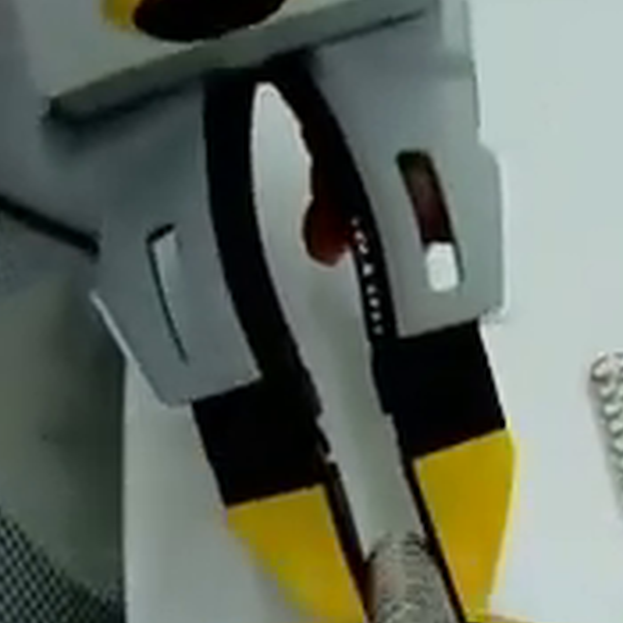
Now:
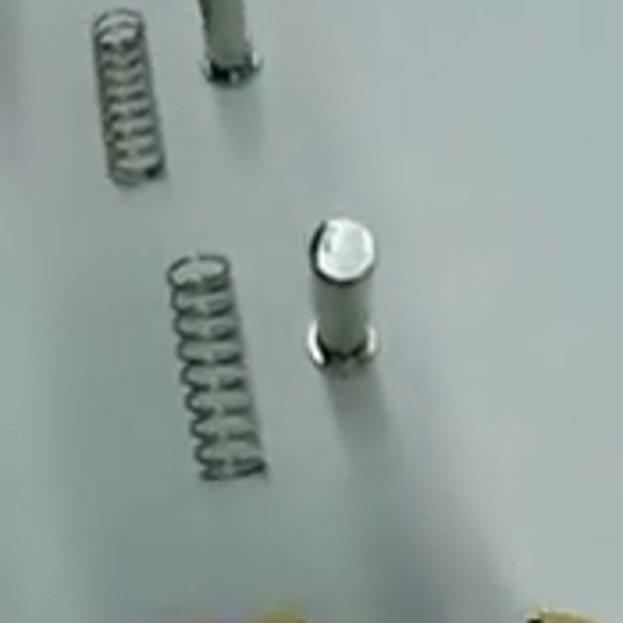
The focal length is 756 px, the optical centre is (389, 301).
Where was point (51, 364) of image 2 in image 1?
out of view
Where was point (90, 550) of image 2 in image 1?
out of view
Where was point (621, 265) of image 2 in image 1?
out of view
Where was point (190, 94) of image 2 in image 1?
out of view
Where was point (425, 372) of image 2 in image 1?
out of view
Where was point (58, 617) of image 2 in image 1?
out of view
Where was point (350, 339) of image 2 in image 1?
out of view
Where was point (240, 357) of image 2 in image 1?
out of view
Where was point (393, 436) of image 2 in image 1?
out of view
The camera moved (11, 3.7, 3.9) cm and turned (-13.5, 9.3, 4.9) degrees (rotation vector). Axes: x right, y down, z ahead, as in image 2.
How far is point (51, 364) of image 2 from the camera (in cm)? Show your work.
Same point in image 1: out of view, so can't triangulate
Estimated depth ≈ 17.6 cm
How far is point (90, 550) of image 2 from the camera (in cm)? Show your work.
Same point in image 1: out of view, so can't triangulate
Estimated depth ≈ 16.1 cm
